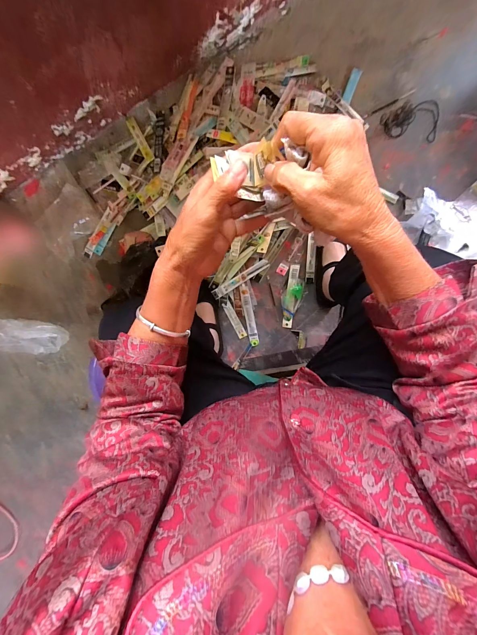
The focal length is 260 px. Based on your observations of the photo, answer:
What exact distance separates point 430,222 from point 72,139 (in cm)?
97.8

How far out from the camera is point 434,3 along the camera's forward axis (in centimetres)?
62.9

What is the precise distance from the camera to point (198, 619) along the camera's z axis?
0.13 metres

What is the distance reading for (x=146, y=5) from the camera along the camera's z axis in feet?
1.70

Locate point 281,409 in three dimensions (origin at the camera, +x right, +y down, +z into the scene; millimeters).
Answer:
(43, 93, 264)

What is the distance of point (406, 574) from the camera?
117mm

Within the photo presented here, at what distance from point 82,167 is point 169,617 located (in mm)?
968

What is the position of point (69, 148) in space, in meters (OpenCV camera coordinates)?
(-0.489, -0.490, 0.753)

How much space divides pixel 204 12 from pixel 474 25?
2.098 feet

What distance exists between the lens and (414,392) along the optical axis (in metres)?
0.26

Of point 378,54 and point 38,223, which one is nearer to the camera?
point 378,54

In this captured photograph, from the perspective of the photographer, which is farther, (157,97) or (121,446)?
(157,97)

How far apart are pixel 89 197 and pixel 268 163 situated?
749mm

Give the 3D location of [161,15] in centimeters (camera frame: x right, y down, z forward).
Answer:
(-16.3, -63.6, 54.8)

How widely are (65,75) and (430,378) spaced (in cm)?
87.7

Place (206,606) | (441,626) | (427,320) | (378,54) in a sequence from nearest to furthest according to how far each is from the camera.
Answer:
(441,626) < (206,606) < (427,320) < (378,54)

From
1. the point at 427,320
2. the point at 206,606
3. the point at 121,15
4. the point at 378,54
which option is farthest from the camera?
the point at 378,54

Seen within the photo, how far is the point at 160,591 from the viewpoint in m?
0.13

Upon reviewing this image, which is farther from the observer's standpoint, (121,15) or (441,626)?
(121,15)

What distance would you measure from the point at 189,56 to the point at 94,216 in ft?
1.59

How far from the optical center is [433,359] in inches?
9.36

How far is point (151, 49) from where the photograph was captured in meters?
0.60

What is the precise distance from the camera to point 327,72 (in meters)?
0.66
